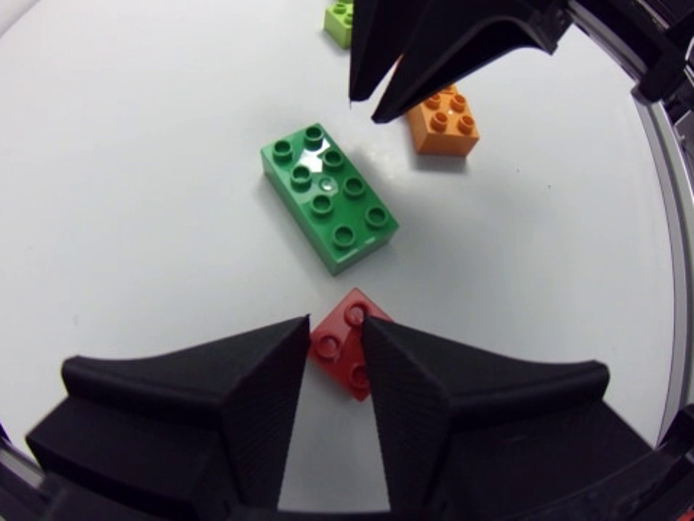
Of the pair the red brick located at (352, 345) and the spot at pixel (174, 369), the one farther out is the red brick located at (352, 345).
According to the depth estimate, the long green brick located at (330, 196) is 0.134 metres from the camera.
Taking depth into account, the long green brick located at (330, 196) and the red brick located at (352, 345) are 0.062 metres apart.
